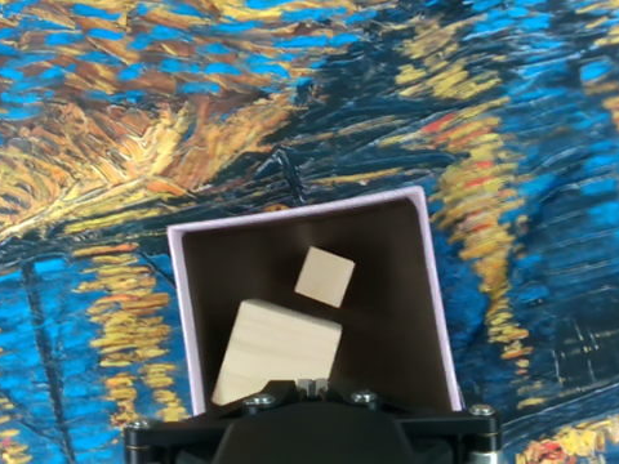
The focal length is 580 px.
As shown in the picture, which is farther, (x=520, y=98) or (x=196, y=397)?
(x=520, y=98)

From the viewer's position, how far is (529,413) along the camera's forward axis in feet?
1.255

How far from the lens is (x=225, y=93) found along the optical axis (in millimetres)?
406

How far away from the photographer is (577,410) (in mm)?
382

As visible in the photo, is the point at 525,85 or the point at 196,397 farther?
the point at 525,85

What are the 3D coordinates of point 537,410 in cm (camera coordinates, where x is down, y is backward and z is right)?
(11.8, -38.3, 15.0)

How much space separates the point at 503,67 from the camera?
39.7 centimetres

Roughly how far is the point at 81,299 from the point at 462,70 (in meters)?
0.305

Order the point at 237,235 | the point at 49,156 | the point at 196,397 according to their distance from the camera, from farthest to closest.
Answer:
the point at 49,156 → the point at 237,235 → the point at 196,397

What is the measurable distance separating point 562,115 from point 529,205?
66 millimetres

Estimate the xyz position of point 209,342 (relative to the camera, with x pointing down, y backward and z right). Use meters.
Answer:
(0.069, -0.365, -0.063)

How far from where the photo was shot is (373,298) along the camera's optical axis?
1.269ft

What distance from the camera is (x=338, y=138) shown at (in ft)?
1.322

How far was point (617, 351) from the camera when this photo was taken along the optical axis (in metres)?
0.383

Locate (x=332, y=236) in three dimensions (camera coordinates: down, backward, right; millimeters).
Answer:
(3, -390, 15)

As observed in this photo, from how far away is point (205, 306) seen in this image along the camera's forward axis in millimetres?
372

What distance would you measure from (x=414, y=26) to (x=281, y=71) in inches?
3.81

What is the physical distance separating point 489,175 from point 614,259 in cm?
10.0

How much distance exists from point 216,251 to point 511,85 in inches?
8.99

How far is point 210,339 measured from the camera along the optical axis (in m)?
0.368

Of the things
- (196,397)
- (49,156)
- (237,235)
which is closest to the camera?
(196,397)

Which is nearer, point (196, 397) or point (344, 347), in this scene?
point (196, 397)

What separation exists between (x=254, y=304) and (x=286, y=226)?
69 mm
